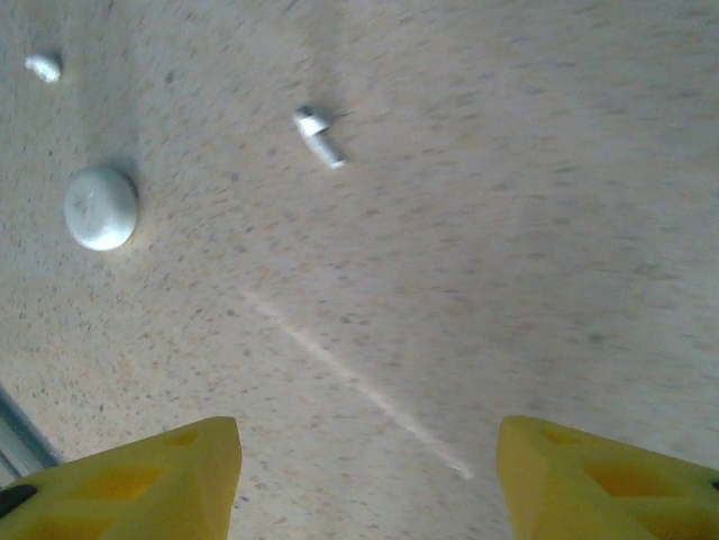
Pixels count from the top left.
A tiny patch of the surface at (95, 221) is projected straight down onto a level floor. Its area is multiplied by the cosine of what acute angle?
Approximately 6 deg.
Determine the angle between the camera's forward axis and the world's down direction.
Approximately 24 deg.
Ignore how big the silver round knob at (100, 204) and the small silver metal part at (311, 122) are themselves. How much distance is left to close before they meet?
Approximately 11.2 cm.
